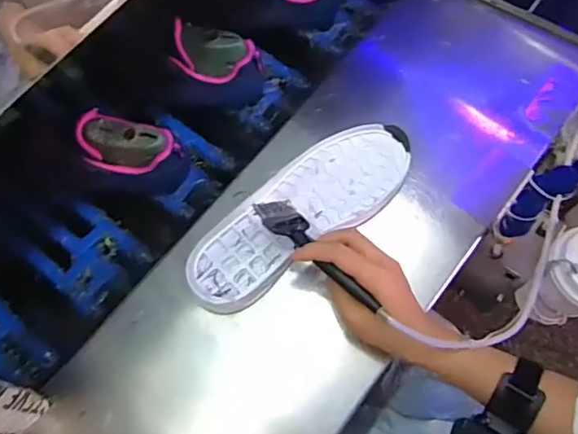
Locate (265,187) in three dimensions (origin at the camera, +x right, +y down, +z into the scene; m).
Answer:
(-0.025, -0.031, 0.581)

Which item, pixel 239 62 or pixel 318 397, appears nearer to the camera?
pixel 239 62

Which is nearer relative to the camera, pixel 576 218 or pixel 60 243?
pixel 60 243

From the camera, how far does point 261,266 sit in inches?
21.68

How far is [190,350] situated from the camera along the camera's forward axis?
3.223 ft

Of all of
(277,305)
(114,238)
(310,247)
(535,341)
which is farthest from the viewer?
(535,341)

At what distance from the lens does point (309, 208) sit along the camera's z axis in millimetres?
573

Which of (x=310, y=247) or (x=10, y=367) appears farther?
(x=10, y=367)

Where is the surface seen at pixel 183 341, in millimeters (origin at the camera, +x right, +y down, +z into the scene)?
(-187, 221, 979)

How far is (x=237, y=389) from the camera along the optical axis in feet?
3.308

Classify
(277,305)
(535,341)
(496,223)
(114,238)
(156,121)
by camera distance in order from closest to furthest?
(496,223) → (114,238) → (156,121) → (277,305) → (535,341)

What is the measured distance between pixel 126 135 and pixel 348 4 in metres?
0.347

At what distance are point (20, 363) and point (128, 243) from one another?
0.540 feet

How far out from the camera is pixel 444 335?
0.492 meters

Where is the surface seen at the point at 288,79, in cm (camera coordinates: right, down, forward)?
(-0.1, -17.2, 68.5)

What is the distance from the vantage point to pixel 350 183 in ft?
1.907

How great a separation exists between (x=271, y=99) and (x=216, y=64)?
0.083m

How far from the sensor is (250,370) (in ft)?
3.314

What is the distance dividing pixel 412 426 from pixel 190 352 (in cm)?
50.0

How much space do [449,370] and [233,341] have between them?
58.4 centimetres

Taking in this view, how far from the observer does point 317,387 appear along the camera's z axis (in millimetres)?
1012

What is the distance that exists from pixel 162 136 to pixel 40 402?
27.7cm

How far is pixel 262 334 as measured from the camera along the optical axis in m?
0.994
